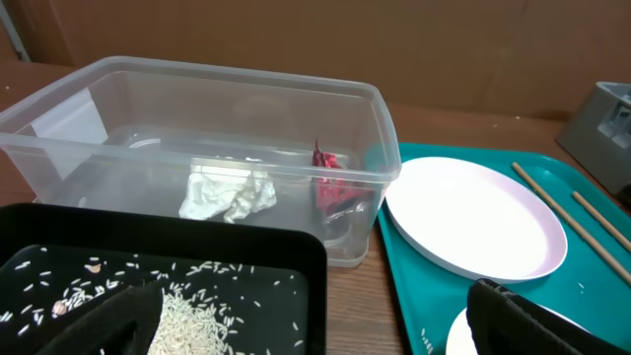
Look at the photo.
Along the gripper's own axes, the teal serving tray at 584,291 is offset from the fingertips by 25.1 centimetres to the right, 15.3 centimetres down and 15.0 centimetres forward.
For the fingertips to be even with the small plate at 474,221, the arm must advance 22.6 centimetres.
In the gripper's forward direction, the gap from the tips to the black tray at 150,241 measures 14.7 centimetres.
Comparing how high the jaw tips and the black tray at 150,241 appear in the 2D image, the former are lower.
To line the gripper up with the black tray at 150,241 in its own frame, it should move 14.0 centimetres to the left and 9.4 centimetres down.
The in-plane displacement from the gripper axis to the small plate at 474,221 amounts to 17.5 centimetres to the right and 12.6 centimetres down.
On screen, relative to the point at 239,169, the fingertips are lower.
